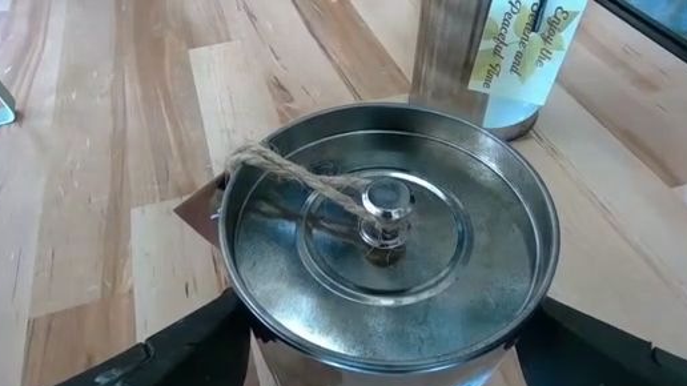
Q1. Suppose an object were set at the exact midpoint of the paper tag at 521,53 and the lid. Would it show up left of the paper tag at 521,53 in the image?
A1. Yes

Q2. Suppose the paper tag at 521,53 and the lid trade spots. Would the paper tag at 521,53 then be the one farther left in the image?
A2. Yes

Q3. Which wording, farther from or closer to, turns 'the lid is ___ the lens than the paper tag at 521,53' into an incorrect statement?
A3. Farther from

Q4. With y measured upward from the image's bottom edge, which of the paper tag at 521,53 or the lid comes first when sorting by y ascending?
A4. The lid

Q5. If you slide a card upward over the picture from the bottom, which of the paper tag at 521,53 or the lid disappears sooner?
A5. The lid

